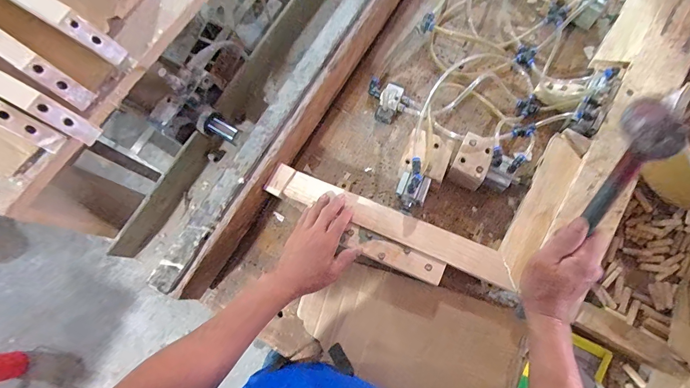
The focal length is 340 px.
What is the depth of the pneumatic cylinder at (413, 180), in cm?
61.8
